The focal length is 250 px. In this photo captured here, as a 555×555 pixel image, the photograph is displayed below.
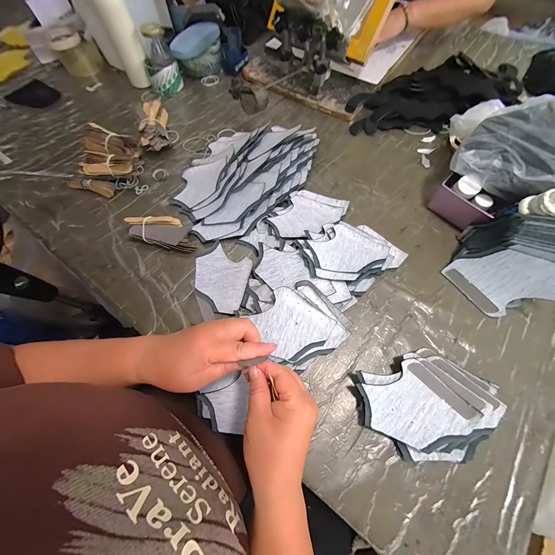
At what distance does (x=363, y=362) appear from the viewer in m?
0.373

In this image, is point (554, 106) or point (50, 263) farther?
point (50, 263)

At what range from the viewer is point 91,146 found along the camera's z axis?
0.519 meters

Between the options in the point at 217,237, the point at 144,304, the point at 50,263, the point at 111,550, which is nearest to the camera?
the point at 111,550

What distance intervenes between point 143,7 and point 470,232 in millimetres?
980

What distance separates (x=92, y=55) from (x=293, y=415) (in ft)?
3.285

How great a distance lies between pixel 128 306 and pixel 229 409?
237mm

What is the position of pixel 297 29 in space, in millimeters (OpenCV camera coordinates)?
(44, -560, 558)

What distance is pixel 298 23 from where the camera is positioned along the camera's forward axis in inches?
21.21

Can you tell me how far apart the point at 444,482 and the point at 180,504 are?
313 millimetres

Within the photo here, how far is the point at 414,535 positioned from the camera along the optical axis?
0.286 metres

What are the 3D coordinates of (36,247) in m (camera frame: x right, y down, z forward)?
(-0.627, -0.078, 0.644)

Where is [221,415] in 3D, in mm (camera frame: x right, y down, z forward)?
(-77, 190, 341)

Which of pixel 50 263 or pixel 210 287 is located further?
pixel 50 263

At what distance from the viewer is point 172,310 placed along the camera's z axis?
16.11 inches

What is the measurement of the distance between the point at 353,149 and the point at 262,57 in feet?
1.249

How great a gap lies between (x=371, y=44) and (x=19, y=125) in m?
0.844

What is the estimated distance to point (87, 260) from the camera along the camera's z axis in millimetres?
450

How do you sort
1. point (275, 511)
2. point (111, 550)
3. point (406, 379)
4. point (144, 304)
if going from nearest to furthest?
point (111, 550) → point (275, 511) → point (406, 379) → point (144, 304)

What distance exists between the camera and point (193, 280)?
0.432m

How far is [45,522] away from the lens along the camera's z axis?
15.6 cm

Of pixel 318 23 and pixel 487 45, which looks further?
pixel 487 45

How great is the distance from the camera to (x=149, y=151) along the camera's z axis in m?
0.553
